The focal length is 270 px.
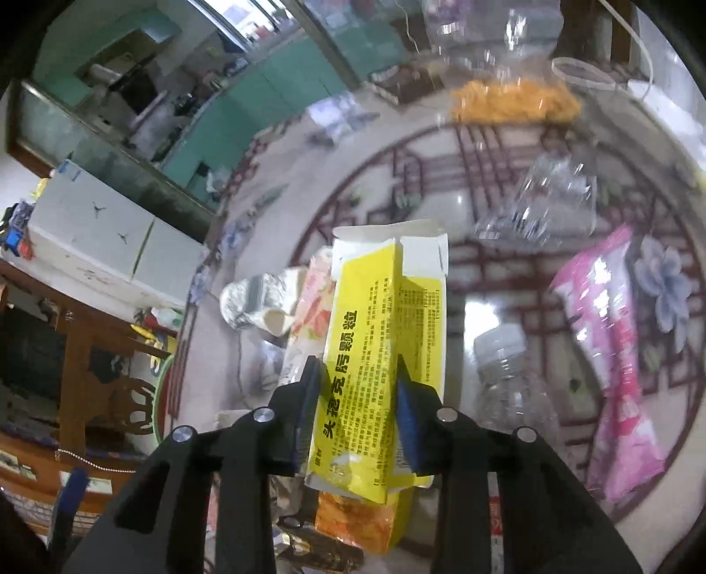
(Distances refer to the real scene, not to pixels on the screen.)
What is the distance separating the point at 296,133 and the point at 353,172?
0.754ft

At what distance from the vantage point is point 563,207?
6.65 inches

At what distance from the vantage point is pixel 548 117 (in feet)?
0.622

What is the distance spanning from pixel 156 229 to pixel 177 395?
62.37 inches

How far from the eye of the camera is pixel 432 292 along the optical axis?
0.128m

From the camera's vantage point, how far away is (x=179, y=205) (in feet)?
4.908

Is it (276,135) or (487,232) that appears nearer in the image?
(487,232)

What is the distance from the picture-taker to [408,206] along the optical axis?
25.5 cm

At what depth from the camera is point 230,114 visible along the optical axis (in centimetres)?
192.6

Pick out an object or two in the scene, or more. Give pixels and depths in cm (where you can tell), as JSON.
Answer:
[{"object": "crumpled clear bottle", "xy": [543, 203]}, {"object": "pink wrapper", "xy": [609, 353]}, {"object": "yellow box", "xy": [380, 318], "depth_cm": 10.9}]

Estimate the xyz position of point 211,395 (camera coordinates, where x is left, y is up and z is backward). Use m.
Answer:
(0.182, -0.126, -0.297)

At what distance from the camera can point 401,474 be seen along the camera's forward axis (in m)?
0.097

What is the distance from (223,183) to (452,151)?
1.916m

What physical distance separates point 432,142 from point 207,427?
44.6 centimetres

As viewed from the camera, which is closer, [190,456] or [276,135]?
[190,456]

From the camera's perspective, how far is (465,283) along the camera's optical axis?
202mm

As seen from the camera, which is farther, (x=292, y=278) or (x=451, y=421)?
(x=292, y=278)

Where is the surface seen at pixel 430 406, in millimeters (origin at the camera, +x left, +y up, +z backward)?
(-25, -36, -83)
